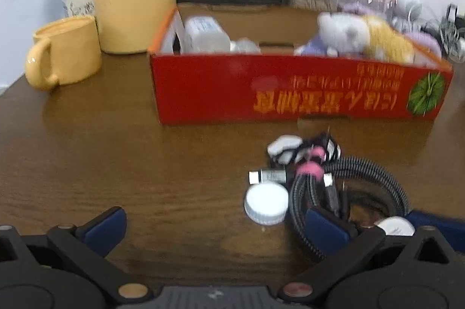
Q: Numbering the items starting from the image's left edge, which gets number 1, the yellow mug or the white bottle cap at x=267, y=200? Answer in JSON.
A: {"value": "the yellow mug"}
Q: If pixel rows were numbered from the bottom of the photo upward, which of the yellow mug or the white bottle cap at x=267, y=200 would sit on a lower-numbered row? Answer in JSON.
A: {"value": "the white bottle cap"}
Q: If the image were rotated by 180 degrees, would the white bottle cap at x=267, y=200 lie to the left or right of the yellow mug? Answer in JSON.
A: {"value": "left"}
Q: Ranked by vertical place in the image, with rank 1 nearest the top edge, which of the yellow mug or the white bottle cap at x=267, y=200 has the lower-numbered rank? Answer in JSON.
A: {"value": "the yellow mug"}
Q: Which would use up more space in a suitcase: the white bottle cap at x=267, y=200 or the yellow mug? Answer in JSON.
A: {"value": "the yellow mug"}
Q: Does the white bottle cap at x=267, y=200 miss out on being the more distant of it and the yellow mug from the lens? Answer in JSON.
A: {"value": "yes"}
